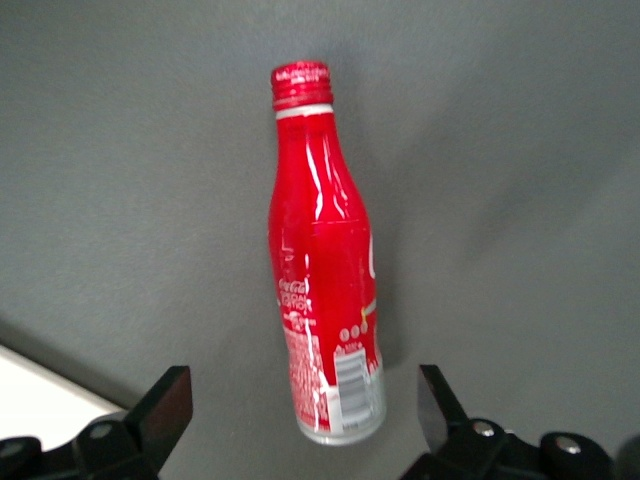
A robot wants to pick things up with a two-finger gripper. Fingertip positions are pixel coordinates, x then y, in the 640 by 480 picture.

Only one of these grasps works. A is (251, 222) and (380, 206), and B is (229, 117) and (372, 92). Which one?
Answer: A

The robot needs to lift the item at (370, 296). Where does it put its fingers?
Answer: [[249, 260], [390, 242]]

